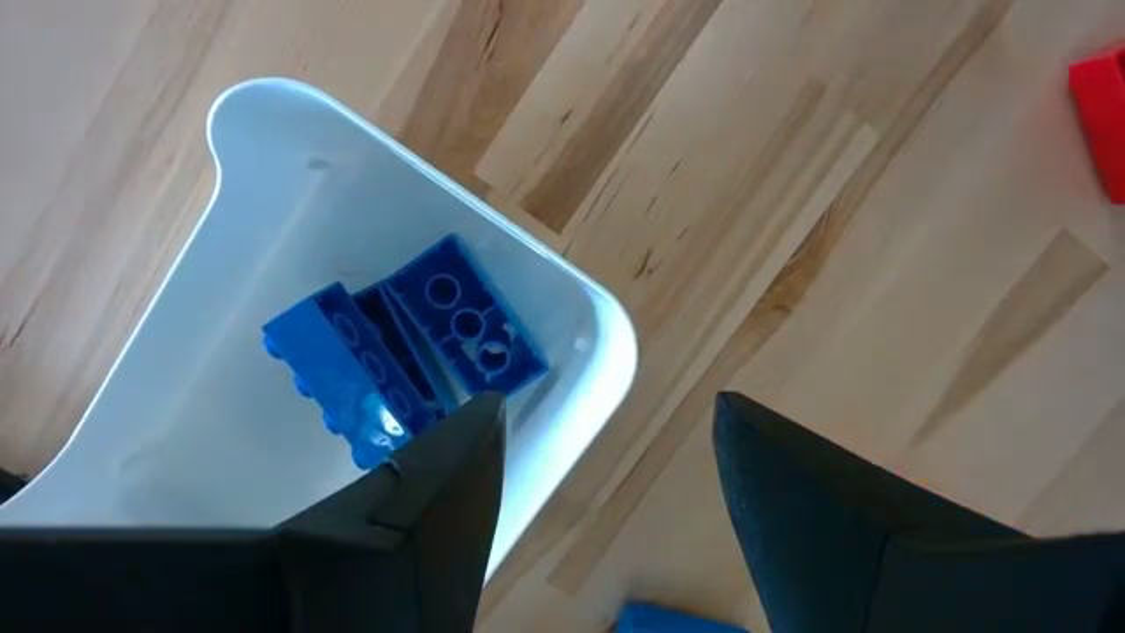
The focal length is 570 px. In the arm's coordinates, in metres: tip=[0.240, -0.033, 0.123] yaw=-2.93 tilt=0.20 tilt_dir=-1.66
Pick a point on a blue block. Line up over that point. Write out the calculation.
Blue block: at (459, 310)
Going straight down, the gripper lands at: (573, 317)
Offset right in the picture ~ -0.043 m
Offset up in the picture ~ 0.008 m
Picture right, in the arm's axes = (cos(yaw), sin(yaw)) = (cos(-2.93), sin(-2.93)) = (-0.978, -0.210)
Picture up, in the arm's axes = (-sin(yaw), cos(yaw)) = (0.210, -0.978)
Move = offset right * picture right + offset up * picture up = -0.043 * (-0.978, -0.210) + 0.008 * (0.210, -0.978) = (0.044, 0.001) m
New position = tip + move = (0.240, -0.033) + (0.044, 0.001) = (0.284, -0.032) m
Length of the move = sqrt(0.044**2 + 0.001**2) = 0.044 m
Already lined up (within 0.02 m)? 0.044 >= 0.02, so no
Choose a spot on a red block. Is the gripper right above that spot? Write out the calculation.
Red block: at (1099, 71)
Going straight down, the gripper lands at: (573, 317)
Offset right in the picture ~ 0.209 m
Offset up in the picture ~ 0.097 m
Picture right, in the arm's axes = (cos(yaw), sin(yaw)) = (cos(-2.93), sin(-2.93)) = (-0.978, -0.210)
Picture up, in the arm's axes = (-sin(yaw), cos(yaw)) = (0.210, -0.978)
Move = offset right * picture right + offset up * picture up = 0.209 * (-0.978, -0.210) + 0.097 * (0.210, -0.978) = (-0.184, -0.139) m
New position = tip + move = (0.240, -0.033) + (-0.184, -0.139) = (0.056, -0.172) m
Length of the move = sqrt((-0.184)**2 + (-0.139)**2) = 0.231 m
Lined up (within 0.02 m)? 0.231 >= 0.02, so no
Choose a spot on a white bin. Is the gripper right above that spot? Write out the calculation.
White bin: at (201, 447)
Going straight down, the gripper lands at: (573, 317)
Offset right in the picture ~ -0.163 m
Offset up in the picture ~ -0.055 m
Picture right, in the arm's axes = (cos(yaw), sin(yaw)) = (cos(-2.93), sin(-2.93)) = (-0.978, -0.210)
Picture up, in the arm's axes = (-sin(yaw), cos(yaw)) = (0.210, -0.978)
Move = offset right * picture right + offset up * picture up = -0.163 * (-0.978, -0.210) + (-0.055) * (0.210, -0.978) = (0.148, 0.088) m
New position = tip + move = (0.240, -0.033) + (0.148, 0.088) = (0.388, 0.055) m
Length of the move = sqrt(0.148**2 + 0.088**2) = 0.172 m
Lined up (within 0.02 m)? 0.172 >= 0.02, so no
